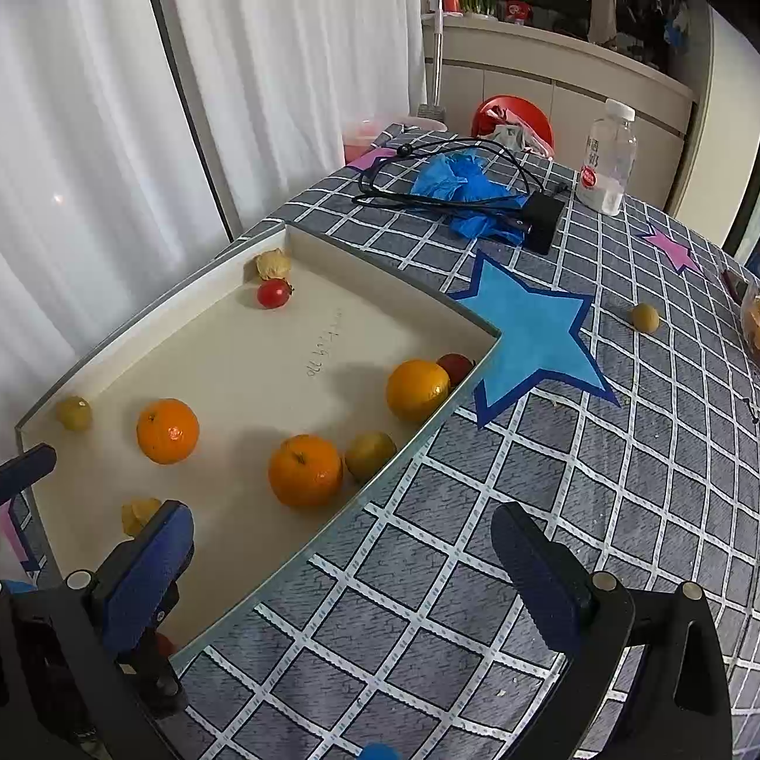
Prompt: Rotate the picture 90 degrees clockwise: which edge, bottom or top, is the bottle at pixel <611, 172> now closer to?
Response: Bottom.

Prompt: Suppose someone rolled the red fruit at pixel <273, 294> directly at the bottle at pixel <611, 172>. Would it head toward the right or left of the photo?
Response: Right.

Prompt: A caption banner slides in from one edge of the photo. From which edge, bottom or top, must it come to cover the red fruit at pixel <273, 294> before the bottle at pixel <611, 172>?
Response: Bottom.

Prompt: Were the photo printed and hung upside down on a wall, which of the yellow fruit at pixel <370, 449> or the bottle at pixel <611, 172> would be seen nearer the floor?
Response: The bottle.

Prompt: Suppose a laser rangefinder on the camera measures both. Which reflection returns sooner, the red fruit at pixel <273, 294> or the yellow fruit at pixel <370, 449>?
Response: The yellow fruit.

